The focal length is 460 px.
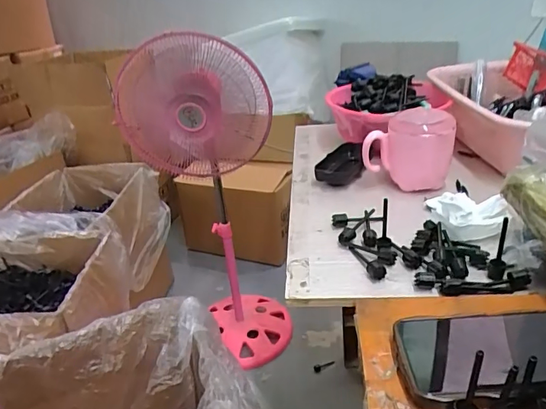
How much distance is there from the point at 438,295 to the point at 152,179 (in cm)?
128.5

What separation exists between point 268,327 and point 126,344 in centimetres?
62.6

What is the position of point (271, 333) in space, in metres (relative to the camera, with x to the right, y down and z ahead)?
(-0.005, 0.381, 1.351)

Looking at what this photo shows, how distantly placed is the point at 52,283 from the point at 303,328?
2.322ft

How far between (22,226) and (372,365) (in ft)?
3.25

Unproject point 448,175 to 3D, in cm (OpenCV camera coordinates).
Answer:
(22.1, -3.7, 57.7)

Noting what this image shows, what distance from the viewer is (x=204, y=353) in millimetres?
726

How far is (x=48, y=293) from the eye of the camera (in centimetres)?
104.6

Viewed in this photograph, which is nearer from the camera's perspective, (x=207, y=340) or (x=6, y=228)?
(x=207, y=340)

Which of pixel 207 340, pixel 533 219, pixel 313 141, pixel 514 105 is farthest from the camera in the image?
pixel 313 141

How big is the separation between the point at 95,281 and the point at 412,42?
1.31 metres

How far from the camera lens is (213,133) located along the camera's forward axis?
1091 mm

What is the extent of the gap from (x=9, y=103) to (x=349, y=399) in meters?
1.90

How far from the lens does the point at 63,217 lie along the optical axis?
1.13 metres

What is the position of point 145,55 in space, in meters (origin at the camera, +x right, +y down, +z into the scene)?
(-0.274, -0.319, 0.984)

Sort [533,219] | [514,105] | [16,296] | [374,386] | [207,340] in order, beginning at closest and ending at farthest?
[533,219] → [374,386] → [514,105] → [207,340] → [16,296]

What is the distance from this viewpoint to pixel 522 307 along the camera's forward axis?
0.38m

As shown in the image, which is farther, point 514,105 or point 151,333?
point 151,333

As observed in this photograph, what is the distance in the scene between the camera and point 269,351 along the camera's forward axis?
1303 mm

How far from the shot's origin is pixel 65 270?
1.12 m

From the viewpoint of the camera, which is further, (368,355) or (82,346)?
(82,346)

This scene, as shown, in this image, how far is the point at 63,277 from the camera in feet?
3.73

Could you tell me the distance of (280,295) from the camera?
1648mm
